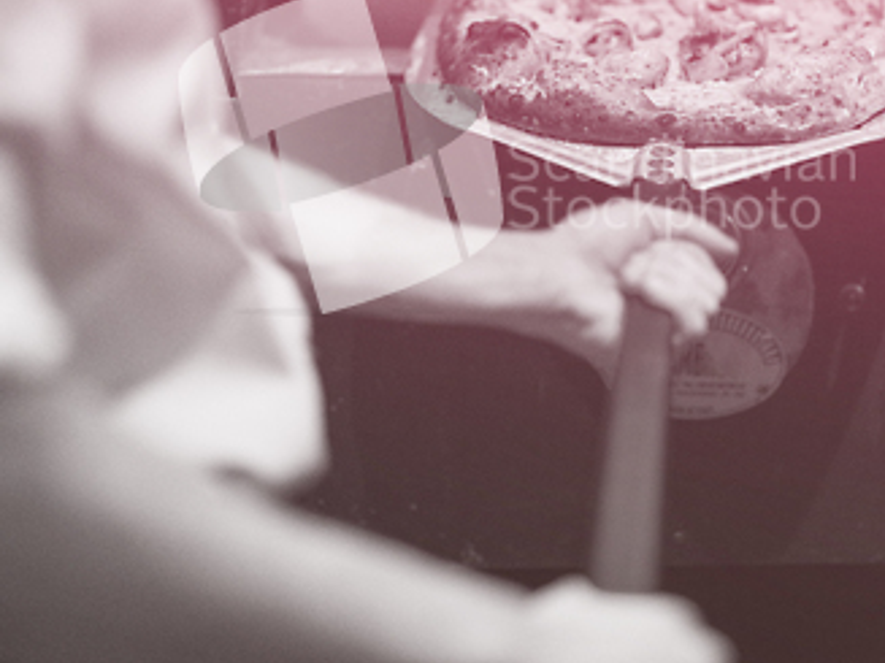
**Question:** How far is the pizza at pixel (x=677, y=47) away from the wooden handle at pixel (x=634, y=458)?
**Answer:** 24.6 cm.

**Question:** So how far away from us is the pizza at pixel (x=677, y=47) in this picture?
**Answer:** 101.5 cm.

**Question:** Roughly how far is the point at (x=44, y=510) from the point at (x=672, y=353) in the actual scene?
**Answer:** 35.7 cm.

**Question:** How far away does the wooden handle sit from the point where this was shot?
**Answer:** 95.0 cm.

